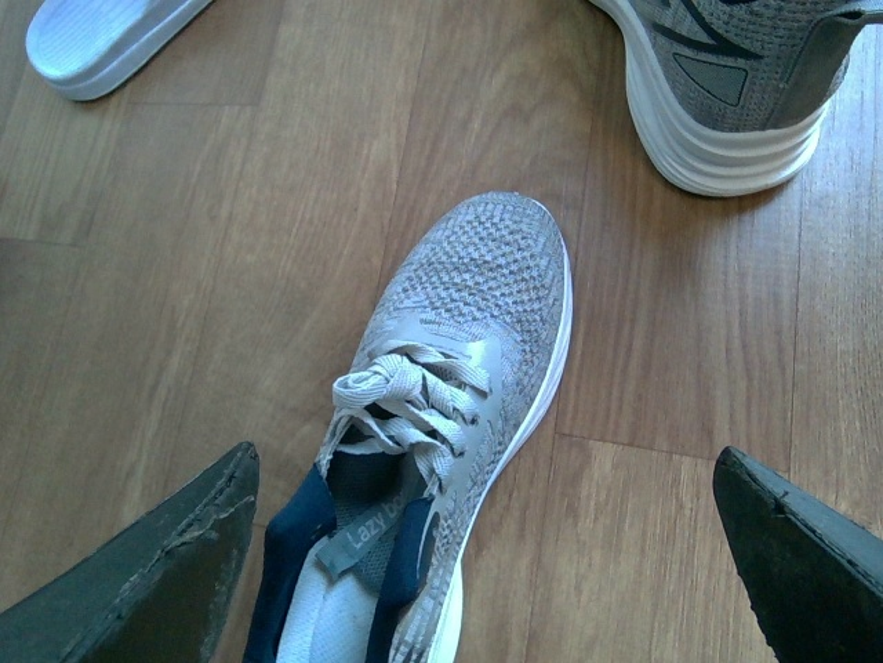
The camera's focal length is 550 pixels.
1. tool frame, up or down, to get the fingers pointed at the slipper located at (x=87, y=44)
up
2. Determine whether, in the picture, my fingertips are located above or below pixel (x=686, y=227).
below
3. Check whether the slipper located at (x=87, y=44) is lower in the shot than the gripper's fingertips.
no
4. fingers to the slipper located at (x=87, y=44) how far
430 mm
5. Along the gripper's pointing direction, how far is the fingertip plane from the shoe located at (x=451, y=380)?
100 mm
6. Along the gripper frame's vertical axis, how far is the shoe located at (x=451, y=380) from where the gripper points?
down by 51 mm
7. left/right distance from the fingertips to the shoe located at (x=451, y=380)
left by 4 mm
